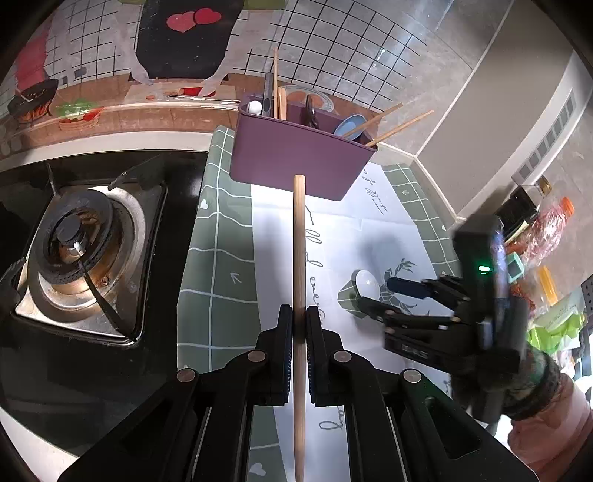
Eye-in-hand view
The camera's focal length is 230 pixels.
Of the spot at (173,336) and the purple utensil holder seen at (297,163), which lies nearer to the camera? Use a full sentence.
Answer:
Between the spot at (173,336) and the purple utensil holder seen at (297,163), the lens is nearest to the spot at (173,336).
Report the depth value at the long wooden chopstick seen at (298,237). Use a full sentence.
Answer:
The z-distance from the camera to the long wooden chopstick seen at (298,237) is 12.9 centimetres.
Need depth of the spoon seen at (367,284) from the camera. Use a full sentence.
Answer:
The spoon seen at (367,284) is at a depth of 27.4 centimetres.
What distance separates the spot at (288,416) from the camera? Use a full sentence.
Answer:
The spot at (288,416) lies at roughly 16.1 centimetres from the camera.
